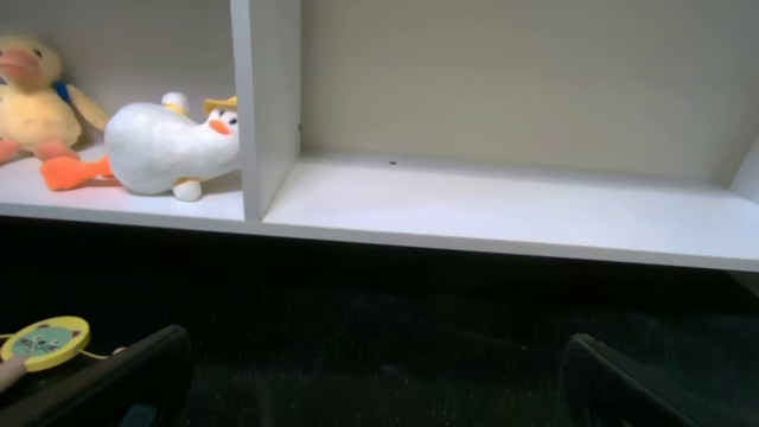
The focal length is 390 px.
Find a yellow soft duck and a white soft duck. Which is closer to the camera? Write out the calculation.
Yellow soft duck: pixel (40, 128), depth ≈ 41.3 cm
White soft duck: pixel (167, 152), depth ≈ 34.7 cm
Depths: 34.7 < 41.3
Closer: white soft duck
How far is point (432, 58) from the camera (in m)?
0.464
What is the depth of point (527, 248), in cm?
35.1
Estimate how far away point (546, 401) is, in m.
0.316
